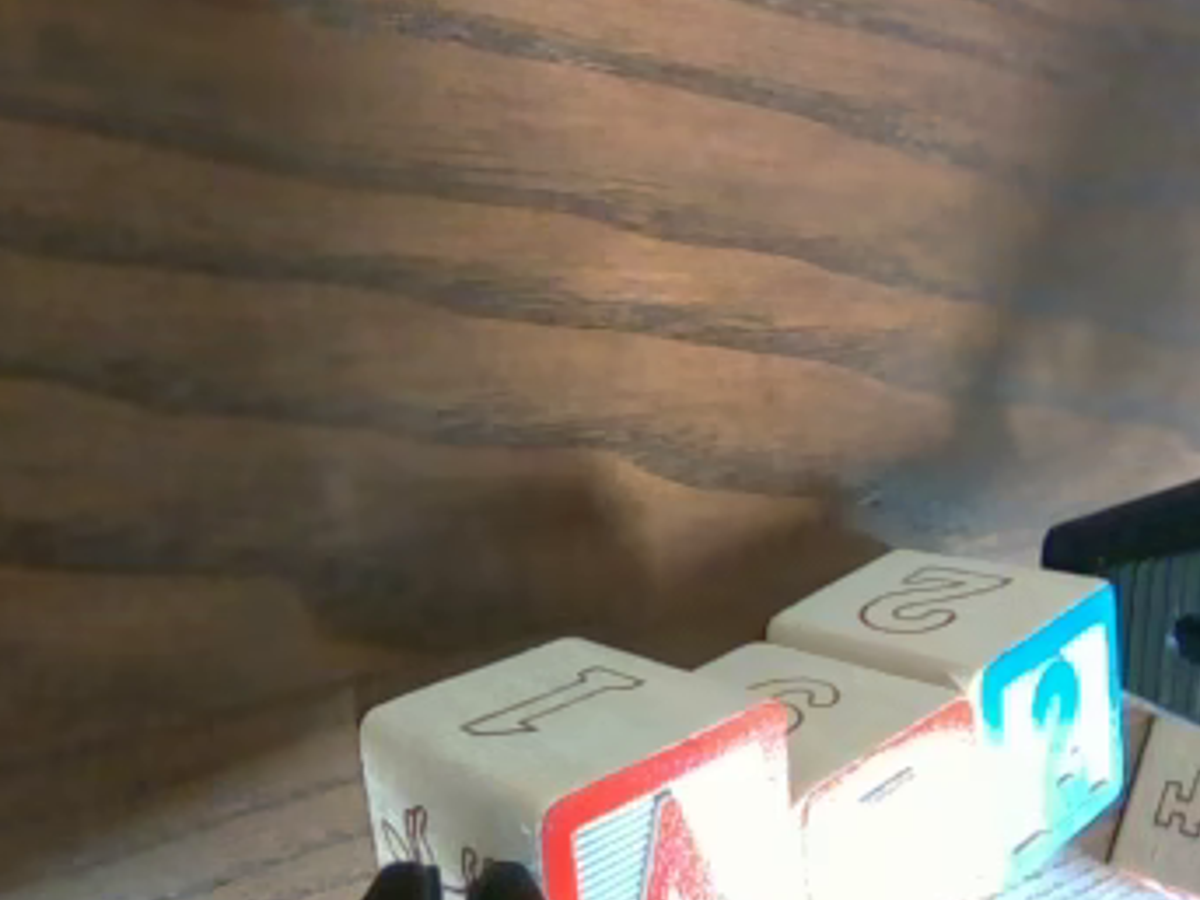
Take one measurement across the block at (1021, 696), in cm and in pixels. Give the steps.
Real size: about 4.1 cm
Edges: (885, 558), (1118, 795)
Size in pixels = sqrt((1118 - 885)^2 + (795 - 558)^2) = 332 px
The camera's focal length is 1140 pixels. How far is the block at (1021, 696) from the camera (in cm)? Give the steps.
Distance = focal length * real size / size in pixels = 1140 * 4.1 / 332 = 14.1 cm
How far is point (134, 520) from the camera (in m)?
0.101
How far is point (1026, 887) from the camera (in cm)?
19.5
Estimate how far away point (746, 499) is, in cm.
14.4
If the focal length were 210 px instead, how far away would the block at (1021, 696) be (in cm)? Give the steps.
Distance = focal length * real size / size in pixels = 210 * 4.1 / 332 = 2.6 cm
